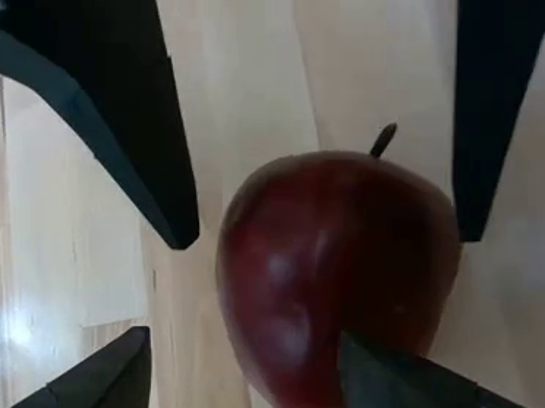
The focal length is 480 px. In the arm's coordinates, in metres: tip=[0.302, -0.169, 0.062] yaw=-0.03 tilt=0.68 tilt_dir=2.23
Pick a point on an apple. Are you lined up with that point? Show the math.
Apple: at (339, 281)
Spot straight below the gripper: (267, 345)
Gap right in the image ≈ 0.020 m
Gap up in the image ≈ 0.015 m
Image right, in the arm's axes = (cos(yaw), sin(yaw)) = (cos(-0.03), sin(-0.03)) = (1.000, -0.030)
Image up, in the arm's axes = (-sin(yaw), cos(yaw)) = (0.030, 1.000)
Move = gap right × image right + gap up × image up = 0.020 × (1.000, -0.030) + 0.015 × (0.030, 1.000) = (0.020, 0.014) m
New position = tip + move = (0.302, -0.169) + (0.020, 0.014) = (0.322, -0.155) m
Distance to move = √(0.020² + 0.014²) = 0.024 m
Lined up (within 0.02 m)? 0.024 ≥ 0.02, so no
